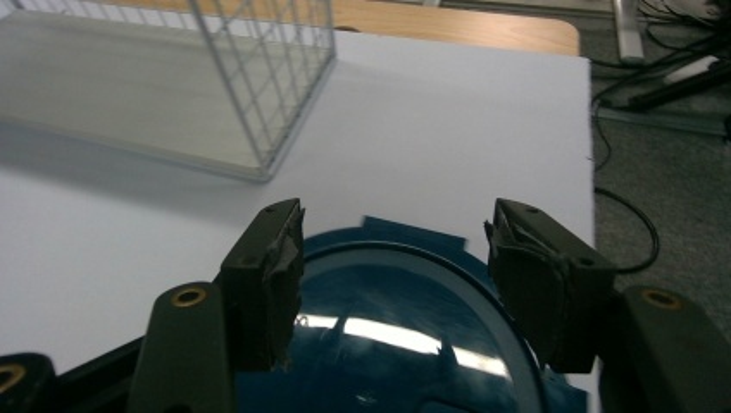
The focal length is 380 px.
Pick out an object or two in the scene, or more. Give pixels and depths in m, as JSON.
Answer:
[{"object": "glossy lid", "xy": [397, 317], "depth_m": 0.220}]

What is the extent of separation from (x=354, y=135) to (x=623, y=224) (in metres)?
1.019

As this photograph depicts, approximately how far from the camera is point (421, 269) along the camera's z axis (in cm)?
23.3

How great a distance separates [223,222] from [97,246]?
3.57 inches

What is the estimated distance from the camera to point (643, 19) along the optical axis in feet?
4.731

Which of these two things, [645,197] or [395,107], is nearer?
[395,107]

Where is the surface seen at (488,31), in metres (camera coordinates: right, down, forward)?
(0.136, -0.191, 0.408)

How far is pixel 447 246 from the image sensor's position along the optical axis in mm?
245

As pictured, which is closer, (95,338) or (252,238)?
(252,238)

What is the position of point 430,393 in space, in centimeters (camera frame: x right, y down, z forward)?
(3.5, 10.0, 19.9)

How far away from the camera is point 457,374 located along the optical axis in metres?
0.202

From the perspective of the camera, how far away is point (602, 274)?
68mm

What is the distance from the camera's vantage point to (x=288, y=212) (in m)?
0.093

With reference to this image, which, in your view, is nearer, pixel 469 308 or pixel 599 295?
pixel 599 295

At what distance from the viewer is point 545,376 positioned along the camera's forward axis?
0.657ft

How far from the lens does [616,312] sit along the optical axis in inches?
2.65

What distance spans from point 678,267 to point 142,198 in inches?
46.69

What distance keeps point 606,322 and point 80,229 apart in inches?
12.93
